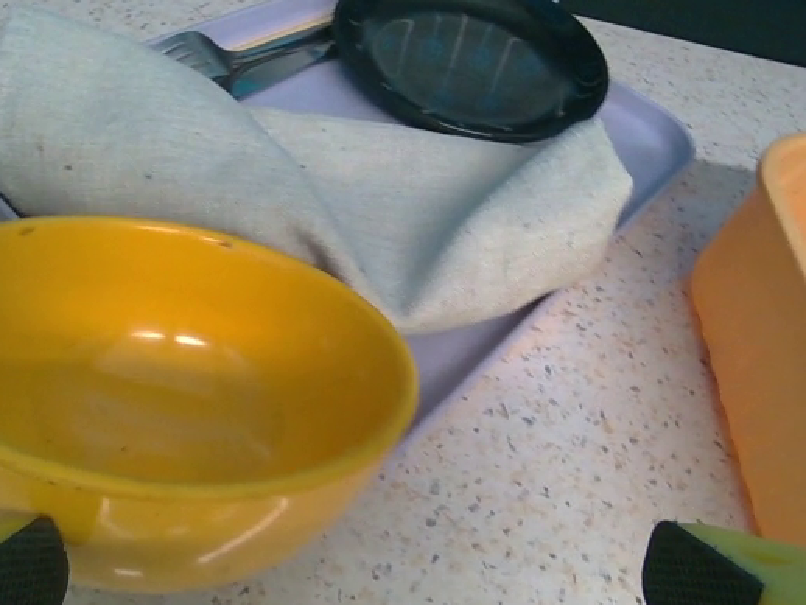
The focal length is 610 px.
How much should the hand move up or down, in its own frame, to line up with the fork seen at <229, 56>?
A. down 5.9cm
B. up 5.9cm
B. up 5.9cm

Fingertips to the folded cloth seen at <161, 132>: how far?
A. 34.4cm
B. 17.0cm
B. 17.0cm

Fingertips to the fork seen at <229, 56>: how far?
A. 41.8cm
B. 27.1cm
B. 27.1cm

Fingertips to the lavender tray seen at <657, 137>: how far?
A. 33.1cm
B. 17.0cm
A. 33.1cm

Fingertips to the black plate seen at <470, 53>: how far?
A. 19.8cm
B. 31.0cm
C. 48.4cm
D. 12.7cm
B. 31.0cm

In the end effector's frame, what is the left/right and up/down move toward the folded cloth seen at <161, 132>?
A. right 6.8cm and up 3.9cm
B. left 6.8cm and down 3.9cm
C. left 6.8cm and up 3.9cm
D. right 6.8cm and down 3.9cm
C. left 6.8cm and up 3.9cm

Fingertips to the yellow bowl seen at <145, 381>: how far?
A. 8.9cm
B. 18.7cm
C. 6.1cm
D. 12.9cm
A. 8.9cm

